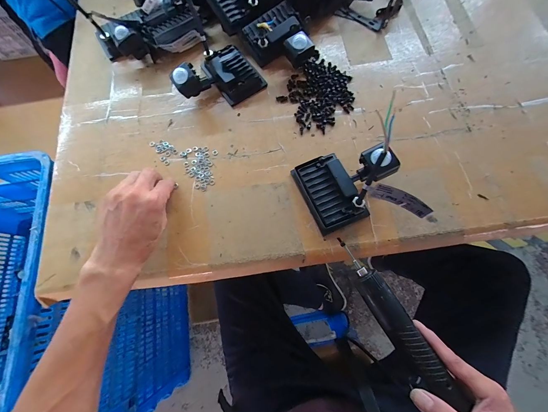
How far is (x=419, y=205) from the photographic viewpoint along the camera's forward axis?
11.30 inches

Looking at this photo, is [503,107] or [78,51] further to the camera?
[78,51]

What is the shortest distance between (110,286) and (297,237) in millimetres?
230

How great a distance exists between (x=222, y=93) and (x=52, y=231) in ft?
1.106

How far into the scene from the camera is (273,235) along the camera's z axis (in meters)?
0.352

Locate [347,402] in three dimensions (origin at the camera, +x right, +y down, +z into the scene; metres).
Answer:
(0.129, 0.342, 0.434)

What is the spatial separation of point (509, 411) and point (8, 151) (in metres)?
2.149

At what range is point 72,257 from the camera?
0.358 m

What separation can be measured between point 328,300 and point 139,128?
0.732m

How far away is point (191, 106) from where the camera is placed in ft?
1.405

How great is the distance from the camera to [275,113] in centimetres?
41.4

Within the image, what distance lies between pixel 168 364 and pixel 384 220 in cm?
93.5

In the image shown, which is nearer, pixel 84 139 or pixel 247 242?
pixel 247 242

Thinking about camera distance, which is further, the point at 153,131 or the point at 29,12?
the point at 29,12

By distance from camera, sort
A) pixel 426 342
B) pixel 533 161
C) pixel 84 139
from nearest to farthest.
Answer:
pixel 426 342, pixel 533 161, pixel 84 139

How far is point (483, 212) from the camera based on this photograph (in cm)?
34.7

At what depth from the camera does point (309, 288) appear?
83.4cm

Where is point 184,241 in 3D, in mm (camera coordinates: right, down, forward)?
(-128, 50, 355)

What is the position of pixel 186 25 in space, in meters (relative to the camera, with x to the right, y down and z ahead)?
(-0.148, -0.305, 0.419)

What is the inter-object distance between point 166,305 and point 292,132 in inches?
33.09

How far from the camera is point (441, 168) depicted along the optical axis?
1.209 ft

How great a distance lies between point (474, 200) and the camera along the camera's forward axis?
35.5cm

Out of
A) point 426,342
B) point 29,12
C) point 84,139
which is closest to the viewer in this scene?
point 426,342
